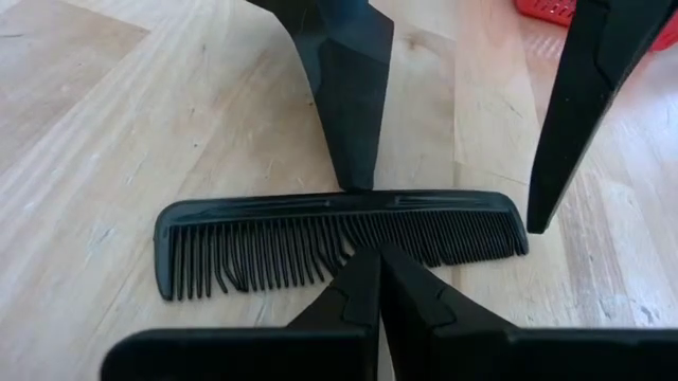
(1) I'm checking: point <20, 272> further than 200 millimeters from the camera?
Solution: No.
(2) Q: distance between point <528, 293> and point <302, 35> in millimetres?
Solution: About 114 millimeters.
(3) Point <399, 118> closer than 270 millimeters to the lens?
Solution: Yes.
